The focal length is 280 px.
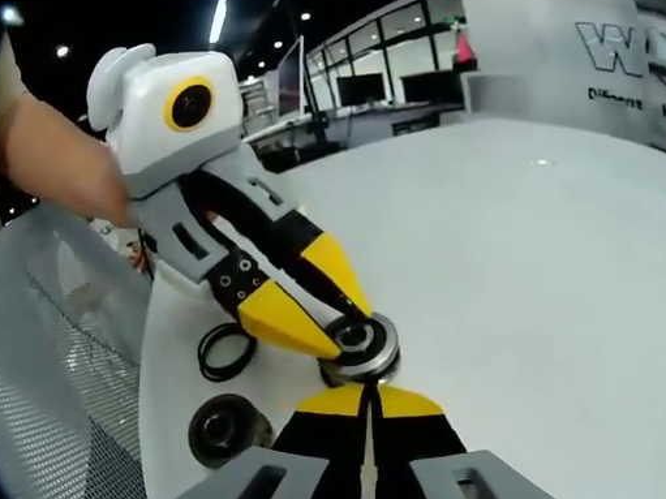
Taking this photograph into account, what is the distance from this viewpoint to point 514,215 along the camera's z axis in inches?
8.98

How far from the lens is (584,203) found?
0.211 metres

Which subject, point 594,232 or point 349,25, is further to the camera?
point 349,25

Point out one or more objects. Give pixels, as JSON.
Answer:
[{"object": "wall sign", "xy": [617, 48]}]

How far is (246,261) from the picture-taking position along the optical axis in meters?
0.126

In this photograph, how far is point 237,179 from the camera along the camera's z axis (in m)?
0.150

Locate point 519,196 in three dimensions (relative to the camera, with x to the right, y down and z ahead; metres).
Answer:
(0.213, -0.063, 0.261)

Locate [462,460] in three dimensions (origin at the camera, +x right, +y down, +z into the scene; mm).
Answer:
(31, 55, 50)

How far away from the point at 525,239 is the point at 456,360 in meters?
0.138

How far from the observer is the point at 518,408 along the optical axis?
0.088 meters

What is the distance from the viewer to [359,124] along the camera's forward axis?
2099 millimetres

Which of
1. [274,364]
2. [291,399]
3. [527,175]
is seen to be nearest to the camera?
[291,399]

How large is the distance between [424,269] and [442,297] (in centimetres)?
3.5

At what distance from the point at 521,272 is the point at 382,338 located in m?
0.117

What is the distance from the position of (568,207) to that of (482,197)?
10.4 cm

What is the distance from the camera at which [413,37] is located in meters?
2.743

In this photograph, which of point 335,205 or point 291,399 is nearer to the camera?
point 291,399

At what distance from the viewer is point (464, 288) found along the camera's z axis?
0.167m
